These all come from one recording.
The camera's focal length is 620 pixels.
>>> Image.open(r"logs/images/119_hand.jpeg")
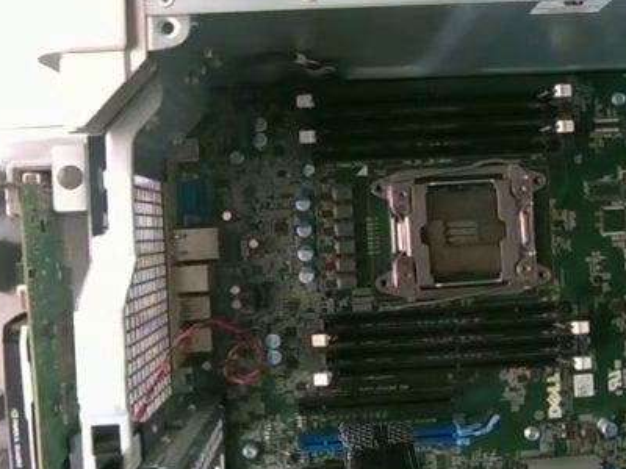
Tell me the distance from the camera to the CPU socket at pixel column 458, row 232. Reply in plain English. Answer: Maybe 0.355 metres.
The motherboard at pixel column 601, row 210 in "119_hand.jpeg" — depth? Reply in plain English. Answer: Close to 0.355 metres.
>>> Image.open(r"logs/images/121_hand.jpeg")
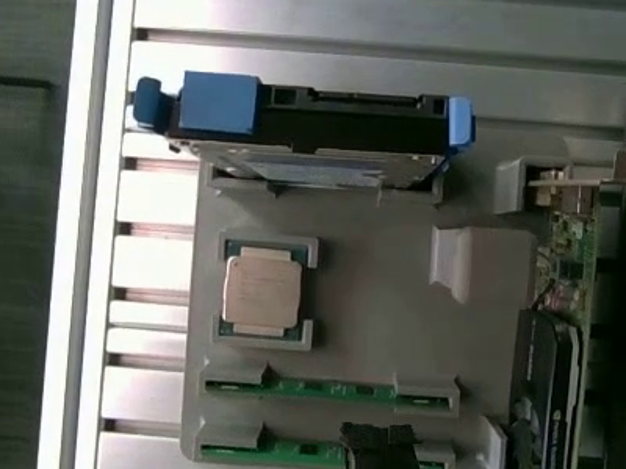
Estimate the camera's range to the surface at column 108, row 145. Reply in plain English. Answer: Looks like 0.384 metres.
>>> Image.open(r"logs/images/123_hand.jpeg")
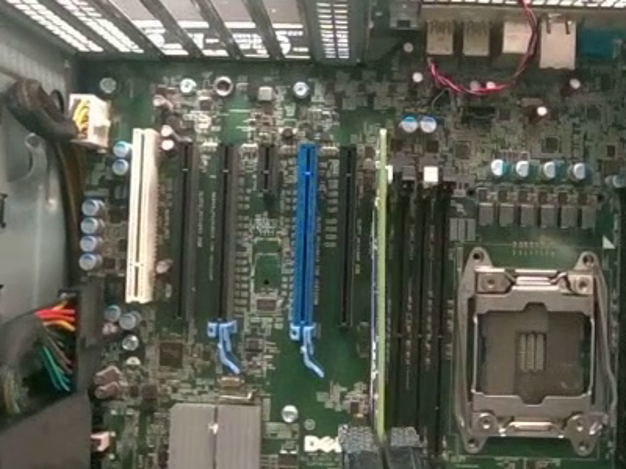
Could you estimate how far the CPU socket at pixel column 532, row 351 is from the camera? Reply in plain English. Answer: The camera is 0.305 metres from the CPU socket at pixel column 532, row 351.
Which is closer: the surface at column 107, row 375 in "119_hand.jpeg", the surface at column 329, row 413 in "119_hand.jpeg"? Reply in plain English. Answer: The surface at column 107, row 375 in "119_hand.jpeg", I think.
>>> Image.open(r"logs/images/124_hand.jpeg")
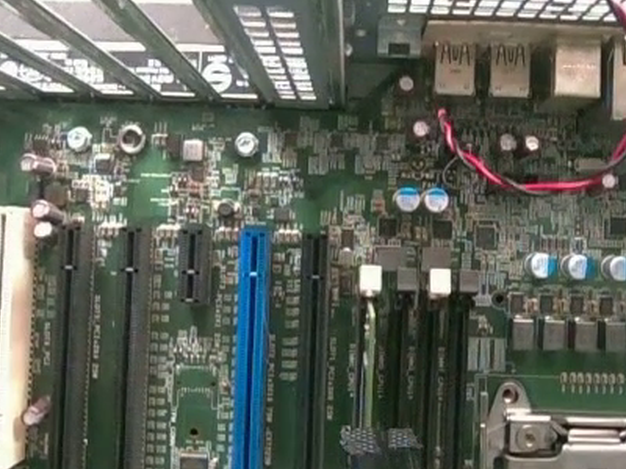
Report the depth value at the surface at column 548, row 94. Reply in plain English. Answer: Roughly 0.188 metres from the viewpoint.
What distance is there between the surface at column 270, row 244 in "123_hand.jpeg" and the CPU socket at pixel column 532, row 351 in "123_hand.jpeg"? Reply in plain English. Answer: Roughly 0.143 metres in a straight line.
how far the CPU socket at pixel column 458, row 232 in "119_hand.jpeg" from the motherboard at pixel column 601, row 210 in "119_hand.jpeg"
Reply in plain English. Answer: About 0.087 metres.
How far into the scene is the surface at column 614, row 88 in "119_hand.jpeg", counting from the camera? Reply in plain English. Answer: That's 0.355 metres.
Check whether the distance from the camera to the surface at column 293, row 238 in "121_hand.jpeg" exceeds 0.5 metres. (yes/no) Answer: no
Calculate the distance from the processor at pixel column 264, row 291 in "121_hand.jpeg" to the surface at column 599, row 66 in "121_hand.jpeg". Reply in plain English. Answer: Close to 0.243 metres.
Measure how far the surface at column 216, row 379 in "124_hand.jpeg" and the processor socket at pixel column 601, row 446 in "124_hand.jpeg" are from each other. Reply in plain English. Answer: 0.132 metres
